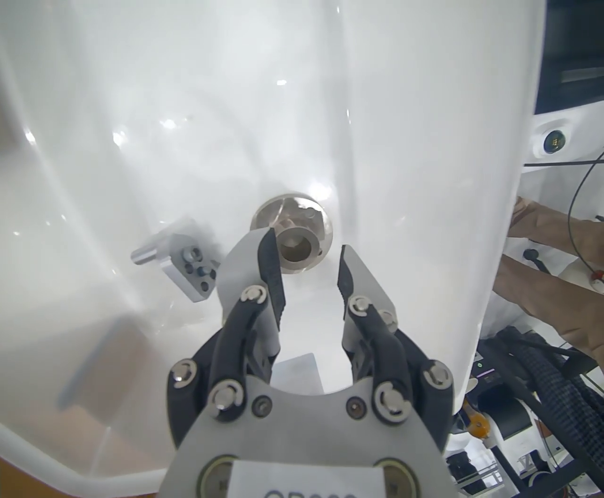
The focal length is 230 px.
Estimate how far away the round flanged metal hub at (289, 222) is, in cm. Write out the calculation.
Physical size ≈ 5.1 cm
Endpoints: (271, 198), (319, 262)
Apparent size = √((319 - 271)² + (262 - 198)²) = 80 px
Depth = focal length × physical size / apparent size = 230 × 5.1 / 80 = 14.7 cm
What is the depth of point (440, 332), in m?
0.259
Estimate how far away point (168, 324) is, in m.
0.169
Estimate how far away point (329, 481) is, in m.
0.046
